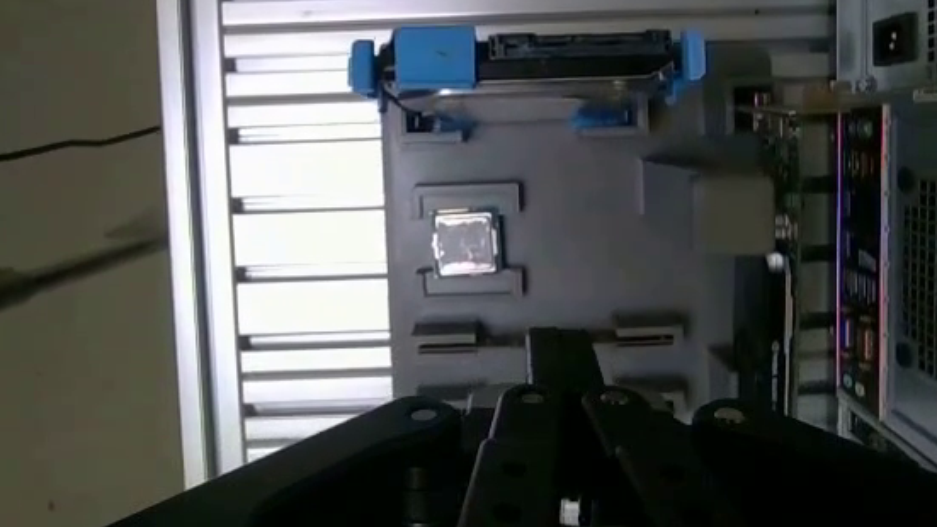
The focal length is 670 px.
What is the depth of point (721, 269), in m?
0.373
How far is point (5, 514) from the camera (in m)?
1.198
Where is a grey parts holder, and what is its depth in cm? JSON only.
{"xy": [562, 203], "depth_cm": 37.1}
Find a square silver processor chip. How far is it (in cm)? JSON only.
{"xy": [465, 242], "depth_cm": 36.0}
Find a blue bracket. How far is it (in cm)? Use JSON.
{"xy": [436, 58], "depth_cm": 21.7}
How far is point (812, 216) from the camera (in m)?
0.381
